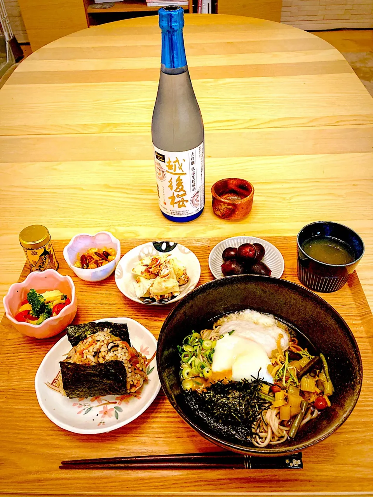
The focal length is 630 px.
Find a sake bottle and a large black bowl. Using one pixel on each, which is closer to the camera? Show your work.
Sake bottle: at (177, 127), depth ≈ 76.8 cm
Large black bowl: at (286, 311), depth ≈ 66.9 cm
Compare the depths: 66.9 < 76.8
Closer: large black bowl
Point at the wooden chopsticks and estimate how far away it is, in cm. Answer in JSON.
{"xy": [186, 463], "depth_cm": 59.3}
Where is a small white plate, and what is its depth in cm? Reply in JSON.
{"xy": [97, 406], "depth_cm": 63.5}
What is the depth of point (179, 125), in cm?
76.8
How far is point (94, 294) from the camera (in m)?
0.752
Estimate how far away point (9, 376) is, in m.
0.669
